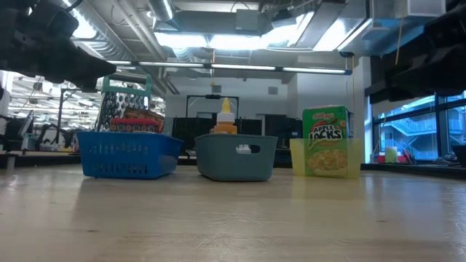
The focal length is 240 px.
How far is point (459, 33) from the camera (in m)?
0.32
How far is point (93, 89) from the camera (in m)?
0.45
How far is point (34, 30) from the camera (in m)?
0.34
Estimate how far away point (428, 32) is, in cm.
35.0
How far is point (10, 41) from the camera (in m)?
0.27
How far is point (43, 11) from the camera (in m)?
0.34
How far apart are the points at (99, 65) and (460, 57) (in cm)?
48.5
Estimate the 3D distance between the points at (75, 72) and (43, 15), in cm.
9.5
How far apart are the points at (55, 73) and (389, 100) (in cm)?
53.2
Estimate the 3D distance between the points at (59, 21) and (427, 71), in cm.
52.8
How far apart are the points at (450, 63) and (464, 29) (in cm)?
5.1
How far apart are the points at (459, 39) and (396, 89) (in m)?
0.11
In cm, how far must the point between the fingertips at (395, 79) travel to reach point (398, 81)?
0.5
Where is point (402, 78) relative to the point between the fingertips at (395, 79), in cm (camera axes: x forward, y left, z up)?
-0.5, -0.6, 0.0
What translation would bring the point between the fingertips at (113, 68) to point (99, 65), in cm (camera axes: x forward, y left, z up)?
-1.0, 1.7, 0.2
